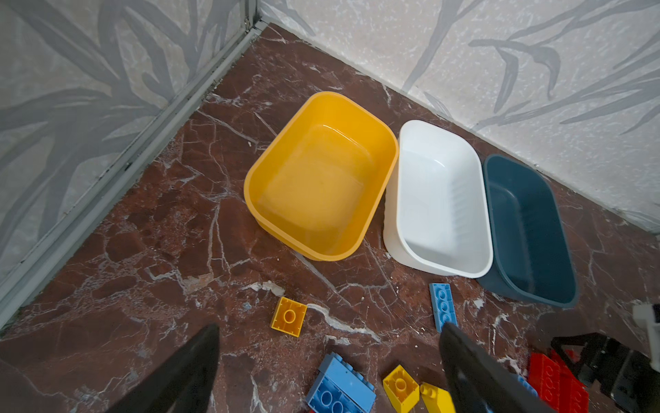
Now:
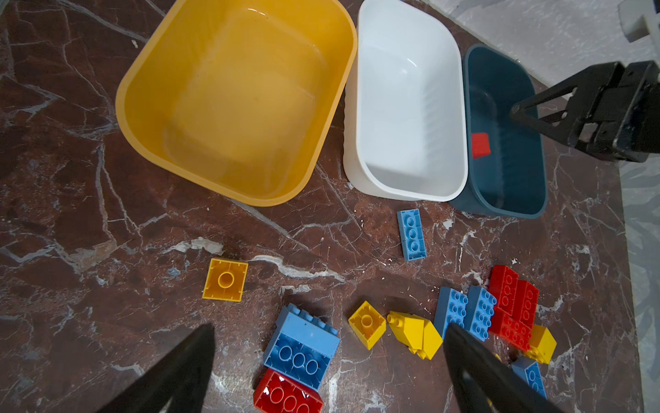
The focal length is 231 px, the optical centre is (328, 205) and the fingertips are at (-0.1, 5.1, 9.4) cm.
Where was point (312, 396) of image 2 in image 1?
out of view
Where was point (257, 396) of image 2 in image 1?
out of view
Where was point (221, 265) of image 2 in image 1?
[288, 303]
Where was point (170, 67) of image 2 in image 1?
[276, 158]
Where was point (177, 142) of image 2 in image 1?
[266, 207]
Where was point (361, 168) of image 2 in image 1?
[399, 241]
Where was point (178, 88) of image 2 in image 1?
[274, 172]
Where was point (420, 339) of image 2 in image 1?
out of view
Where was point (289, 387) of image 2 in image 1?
out of view
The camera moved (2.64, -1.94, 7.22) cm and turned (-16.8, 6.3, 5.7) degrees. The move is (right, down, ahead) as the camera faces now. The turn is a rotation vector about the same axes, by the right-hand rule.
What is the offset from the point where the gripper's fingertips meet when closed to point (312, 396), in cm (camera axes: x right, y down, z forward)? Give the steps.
Same point in image 1: out of view, so can't triangulate
Estimated depth ≈ 23.5 cm
Right of the camera ≈ -1.6 cm
Down from the camera ≈ 18.1 cm
From the fingertips = (right, down, depth) - fingertips = (-1.6, 18.1, 23.5) - (-0.1, 5.1, 9.4) = (-1.5, 13.0, 14.1) cm
Between the fingers? no
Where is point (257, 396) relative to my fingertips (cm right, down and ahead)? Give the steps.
Same point in image 1: out of view, so can't triangulate
Estimated depth ≈ 22.1 cm
Right of the camera ≈ -6.8 cm
Down from the camera ≈ 17.0 cm
From the fingertips = (right, down, depth) - fingertips = (-6.8, 17.0, 22.1) - (-0.1, 5.1, 9.4) = (-6.7, 11.9, 12.7) cm
Between the fingers? no
